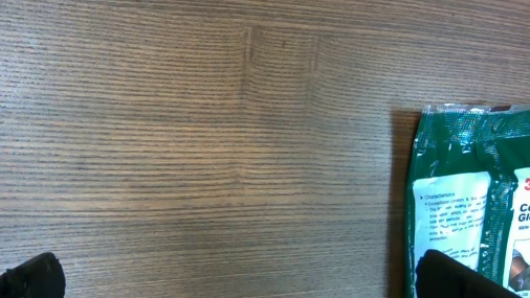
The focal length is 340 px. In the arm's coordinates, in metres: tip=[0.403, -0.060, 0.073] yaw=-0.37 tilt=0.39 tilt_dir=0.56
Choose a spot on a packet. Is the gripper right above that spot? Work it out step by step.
Packet: pixel (492, 160)
Spot straight below the gripper: (199, 192)
Error right in the picture ≈ 0.181 m
Error up in the picture ≈ 0.012 m
Picture right, in the arm's axes = (cos(yaw), sin(yaw)) = (cos(-0.37), sin(-0.37)) = (0.932, -0.362)
Picture up, in the arm's axes = (-sin(yaw), cos(yaw)) = (0.362, 0.932)
Move = error right × picture right + error up × picture up = 0.181 × (0.932, -0.362) + 0.012 × (0.362, 0.932) = (0.173, -0.054) m
Target = tip + move = (0.403, -0.060) + (0.173, -0.054) = (0.576, -0.114) m
Distance to move = √(0.173² + (-0.054)²) = 0.181 m
Lined up (within 0.02 m)? 0.181 ≥ 0.02, so no
